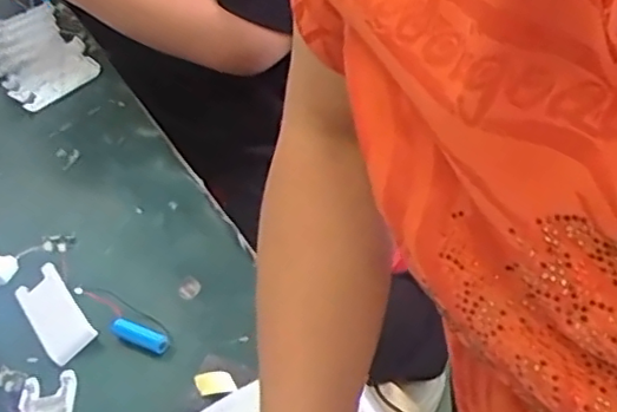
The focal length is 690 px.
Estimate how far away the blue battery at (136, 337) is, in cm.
55.3
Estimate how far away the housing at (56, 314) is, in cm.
58.1
